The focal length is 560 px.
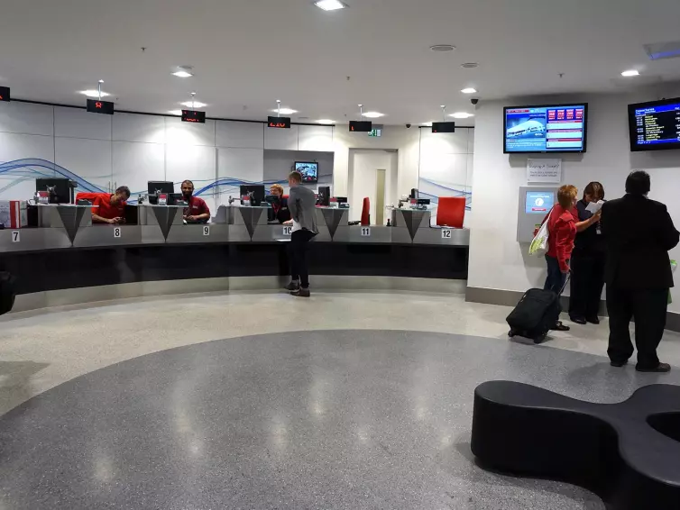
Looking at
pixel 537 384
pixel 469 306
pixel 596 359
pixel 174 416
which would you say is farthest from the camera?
pixel 469 306

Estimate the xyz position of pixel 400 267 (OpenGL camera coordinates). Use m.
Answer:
(0.96, -0.19, -8.73)

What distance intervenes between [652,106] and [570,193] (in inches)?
63.3

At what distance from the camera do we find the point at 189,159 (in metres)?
11.6

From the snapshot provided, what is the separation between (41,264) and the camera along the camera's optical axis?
6625 mm

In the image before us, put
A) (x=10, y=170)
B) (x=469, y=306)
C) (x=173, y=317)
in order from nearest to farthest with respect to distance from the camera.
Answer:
(x=173, y=317), (x=469, y=306), (x=10, y=170)

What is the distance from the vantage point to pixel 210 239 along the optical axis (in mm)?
8086

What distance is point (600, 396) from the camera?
4105mm

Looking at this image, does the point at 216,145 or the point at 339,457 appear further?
the point at 216,145

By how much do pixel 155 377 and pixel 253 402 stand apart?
93 cm

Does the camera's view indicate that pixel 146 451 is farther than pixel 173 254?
No

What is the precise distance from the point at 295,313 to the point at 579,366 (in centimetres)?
326

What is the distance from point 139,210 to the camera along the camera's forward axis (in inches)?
297

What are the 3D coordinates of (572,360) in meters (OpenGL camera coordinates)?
(2.11, -0.96, -5.05)

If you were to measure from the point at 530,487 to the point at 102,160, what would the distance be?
1031 centimetres

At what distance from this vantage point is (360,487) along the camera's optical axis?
106 inches

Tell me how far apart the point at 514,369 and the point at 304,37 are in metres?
3.68

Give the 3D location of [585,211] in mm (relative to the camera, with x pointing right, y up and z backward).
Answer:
(2882, 513, -6520)

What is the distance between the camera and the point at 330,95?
8.64 m

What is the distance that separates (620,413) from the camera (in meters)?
2.82

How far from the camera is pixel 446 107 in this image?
9.37 metres

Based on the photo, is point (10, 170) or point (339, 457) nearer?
point (339, 457)

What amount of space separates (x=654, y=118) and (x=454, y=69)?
2.35 m
